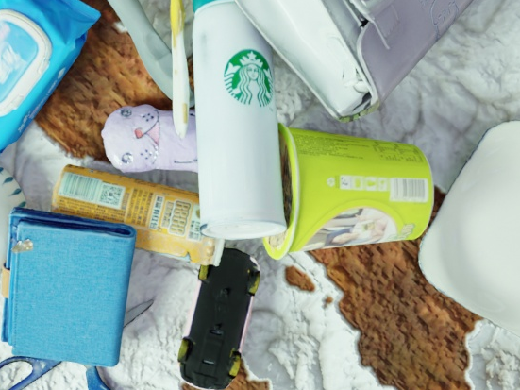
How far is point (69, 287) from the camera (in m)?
0.69
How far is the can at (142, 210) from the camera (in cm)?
72.6
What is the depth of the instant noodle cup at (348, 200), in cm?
71.5
